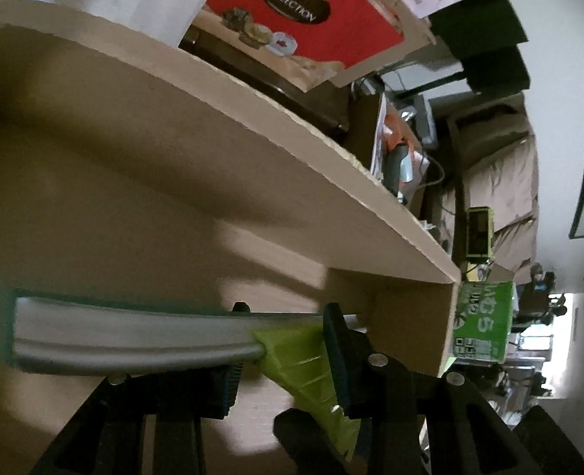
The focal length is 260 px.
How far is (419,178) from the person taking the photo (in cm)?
75.6

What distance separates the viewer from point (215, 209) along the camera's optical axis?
0.146 m

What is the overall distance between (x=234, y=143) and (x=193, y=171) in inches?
1.30

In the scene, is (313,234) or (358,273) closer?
(313,234)

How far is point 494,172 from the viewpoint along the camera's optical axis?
0.737m

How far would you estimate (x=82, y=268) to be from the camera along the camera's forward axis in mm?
105

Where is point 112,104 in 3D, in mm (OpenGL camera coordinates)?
(-67, 50, -72)

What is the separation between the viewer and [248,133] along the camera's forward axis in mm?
83

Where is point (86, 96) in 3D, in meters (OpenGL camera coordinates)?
(-0.078, 0.055, -0.067)

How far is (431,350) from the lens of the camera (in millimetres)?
176

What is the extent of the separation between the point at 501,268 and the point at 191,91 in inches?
59.09

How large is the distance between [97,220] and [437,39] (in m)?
1.030

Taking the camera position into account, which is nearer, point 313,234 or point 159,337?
point 159,337

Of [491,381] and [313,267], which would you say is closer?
[313,267]

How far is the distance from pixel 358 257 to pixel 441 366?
0.115m

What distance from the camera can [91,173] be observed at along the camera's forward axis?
0.361ft

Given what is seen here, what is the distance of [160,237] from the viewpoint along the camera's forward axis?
0.135 metres

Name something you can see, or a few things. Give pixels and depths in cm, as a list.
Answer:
- green package (482, 322): 21.5 cm
- long silver blade (126, 337): 5.5 cm
